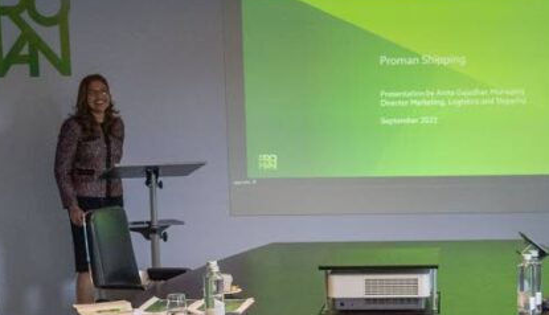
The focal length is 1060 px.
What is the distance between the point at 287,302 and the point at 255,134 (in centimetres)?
361

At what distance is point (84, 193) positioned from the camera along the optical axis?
7327mm

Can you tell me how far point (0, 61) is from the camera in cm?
777

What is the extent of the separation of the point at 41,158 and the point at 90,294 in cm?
108

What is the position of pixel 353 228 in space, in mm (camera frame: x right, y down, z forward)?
(582, 517, 7687)

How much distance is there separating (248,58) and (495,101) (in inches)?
71.0

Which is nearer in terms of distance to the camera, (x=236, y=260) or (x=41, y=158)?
(x=236, y=260)

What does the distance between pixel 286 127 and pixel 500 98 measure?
1.56 meters

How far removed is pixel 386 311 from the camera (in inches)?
154

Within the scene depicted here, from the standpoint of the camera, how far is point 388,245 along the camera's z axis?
17.4ft

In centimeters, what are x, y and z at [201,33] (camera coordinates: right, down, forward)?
(-52, -89, 761)

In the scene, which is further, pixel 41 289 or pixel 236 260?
pixel 41 289

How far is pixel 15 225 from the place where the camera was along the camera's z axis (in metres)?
7.86

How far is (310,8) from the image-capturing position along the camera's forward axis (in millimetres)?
7584

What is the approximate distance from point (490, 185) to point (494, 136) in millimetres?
354

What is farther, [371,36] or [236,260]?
[371,36]

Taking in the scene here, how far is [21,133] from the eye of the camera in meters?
7.81

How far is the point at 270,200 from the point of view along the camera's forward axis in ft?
25.3

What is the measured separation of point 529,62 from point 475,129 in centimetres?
61

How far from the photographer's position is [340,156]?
768cm

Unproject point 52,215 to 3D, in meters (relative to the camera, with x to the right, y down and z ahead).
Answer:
(-1.62, 0.42, 7.81)
